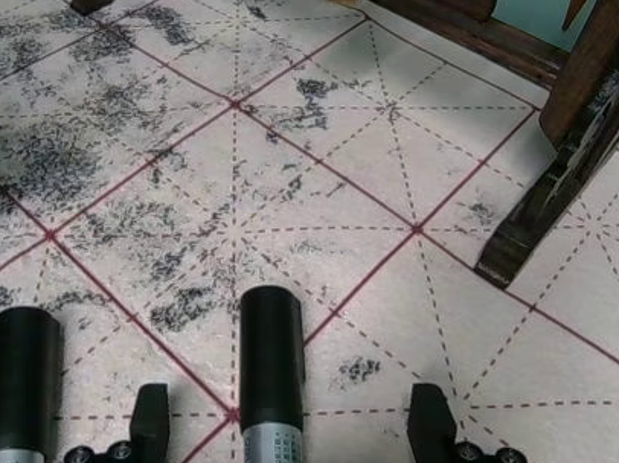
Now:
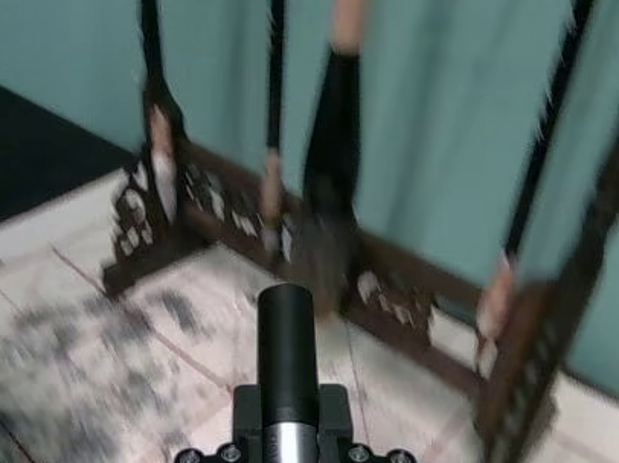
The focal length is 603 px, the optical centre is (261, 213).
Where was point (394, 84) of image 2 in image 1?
out of view
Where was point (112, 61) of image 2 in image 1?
out of view
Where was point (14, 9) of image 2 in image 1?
out of view
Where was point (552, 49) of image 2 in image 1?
out of view
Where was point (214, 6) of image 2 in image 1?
out of view
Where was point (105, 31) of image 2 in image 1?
out of view
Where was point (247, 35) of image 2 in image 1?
out of view
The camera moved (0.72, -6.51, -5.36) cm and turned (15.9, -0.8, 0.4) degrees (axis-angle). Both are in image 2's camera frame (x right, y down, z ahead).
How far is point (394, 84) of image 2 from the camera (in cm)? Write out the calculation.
In image 1: out of view, so can't triangulate
Depth by eye ≈ 36.6 cm
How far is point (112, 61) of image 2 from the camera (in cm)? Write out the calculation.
In image 1: out of view, so can't triangulate
Depth by eye ≈ 55.2 cm
